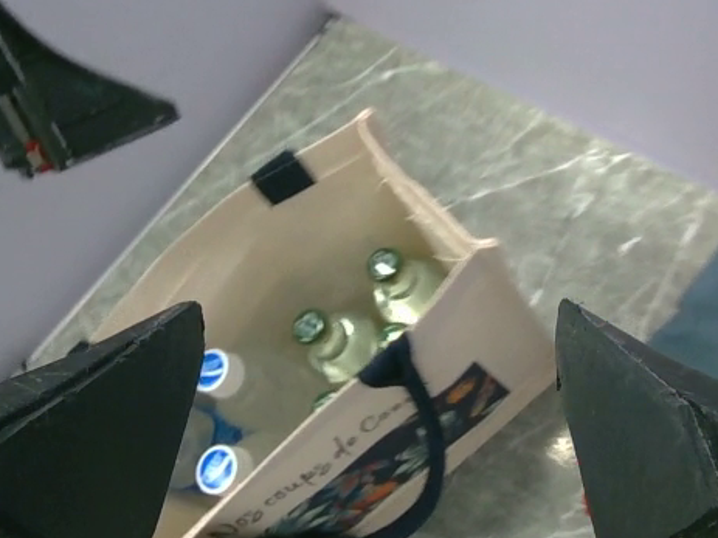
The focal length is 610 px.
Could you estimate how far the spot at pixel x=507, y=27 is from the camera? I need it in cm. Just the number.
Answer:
58.3
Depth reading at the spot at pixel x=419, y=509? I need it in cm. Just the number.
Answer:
42.1
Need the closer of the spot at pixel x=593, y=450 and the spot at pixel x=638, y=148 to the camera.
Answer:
spot at pixel x=593, y=450
